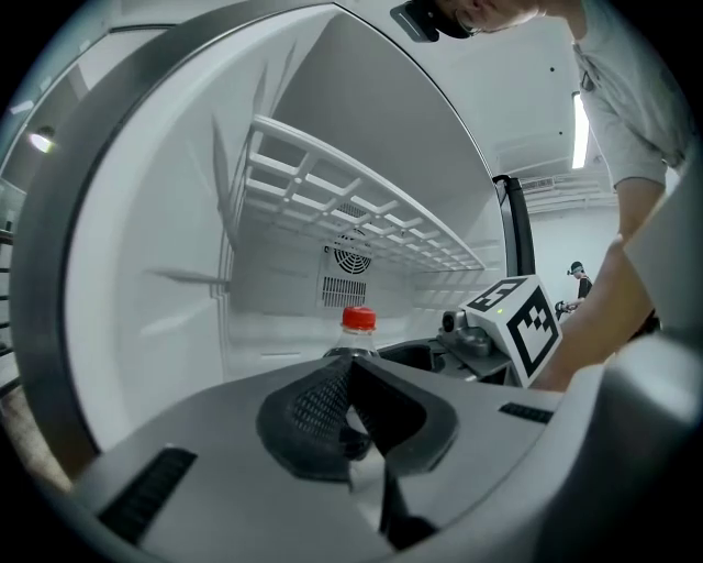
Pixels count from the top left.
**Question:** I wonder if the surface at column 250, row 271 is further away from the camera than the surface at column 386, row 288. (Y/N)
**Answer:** N.

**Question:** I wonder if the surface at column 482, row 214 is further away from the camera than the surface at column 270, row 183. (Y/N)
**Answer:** Y.

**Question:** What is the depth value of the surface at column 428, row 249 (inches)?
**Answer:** ~8 inches.

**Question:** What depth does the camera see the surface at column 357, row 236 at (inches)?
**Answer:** ~8 inches.

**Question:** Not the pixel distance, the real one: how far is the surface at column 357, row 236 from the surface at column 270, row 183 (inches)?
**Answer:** ~6 inches.

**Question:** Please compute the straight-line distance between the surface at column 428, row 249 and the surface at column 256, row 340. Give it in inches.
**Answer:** ~10 inches.

